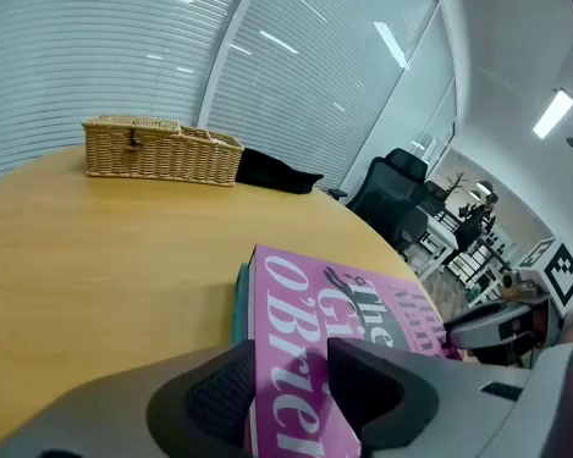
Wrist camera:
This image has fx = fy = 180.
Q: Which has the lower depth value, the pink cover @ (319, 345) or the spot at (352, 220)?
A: the pink cover @ (319, 345)
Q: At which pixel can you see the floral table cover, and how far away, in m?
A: no floral table cover visible
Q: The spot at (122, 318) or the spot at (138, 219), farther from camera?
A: the spot at (138, 219)
